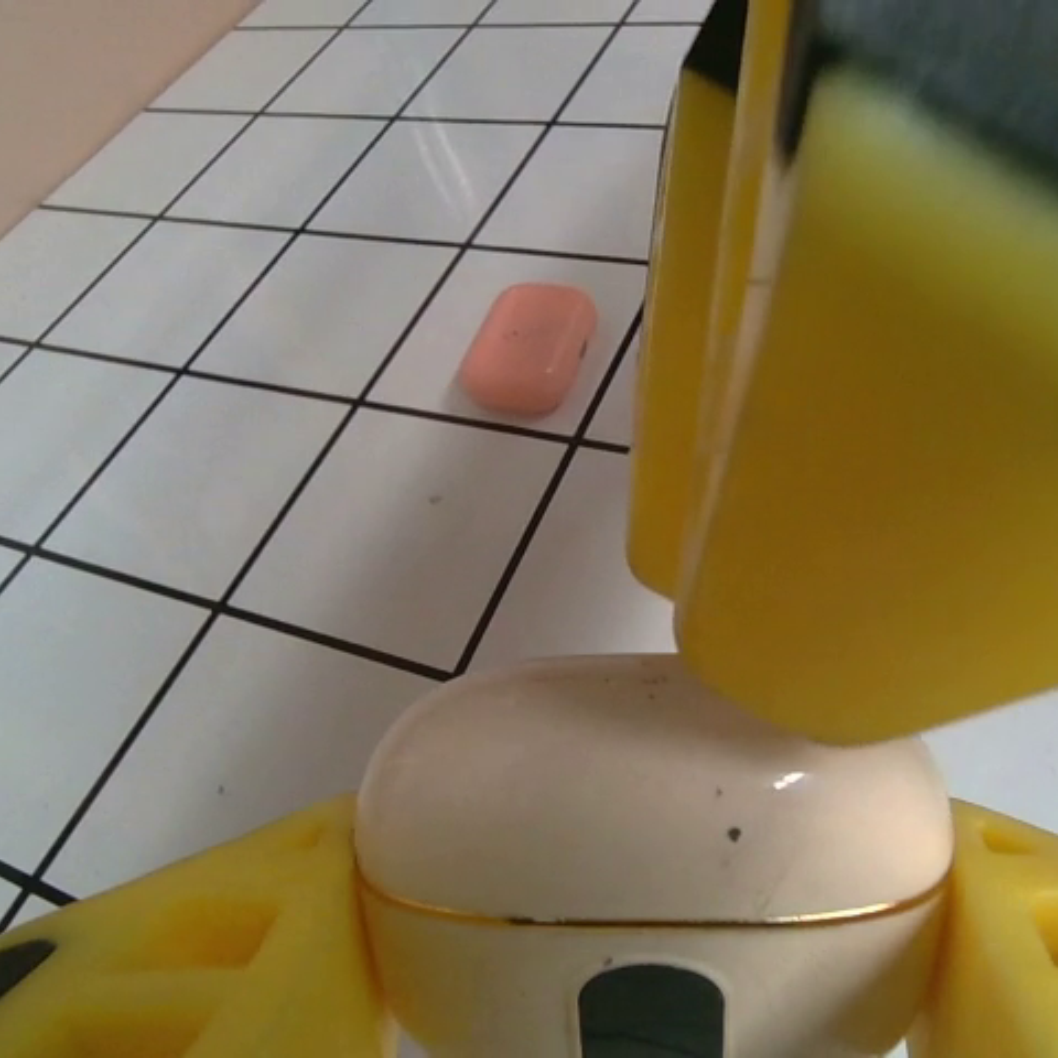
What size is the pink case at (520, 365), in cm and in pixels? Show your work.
True size: about 5.6 cm
Endpoints: (498, 411), (560, 287)
Apparent size = sqrt((560 - 498)^2 + (411 - 287)^2) = 139 px
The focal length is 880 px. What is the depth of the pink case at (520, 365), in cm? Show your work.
Distance from the camera = focal length * true size / apparent size = 880 * 5.6 / 139 = 35.5 cm
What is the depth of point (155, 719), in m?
0.288
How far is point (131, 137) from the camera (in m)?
0.537
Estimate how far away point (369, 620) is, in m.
0.295
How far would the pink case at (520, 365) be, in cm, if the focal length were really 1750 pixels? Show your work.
Distance from the camera = focal length * true size / apparent size = 1750 * 5.6 / 139 = 70.5 cm
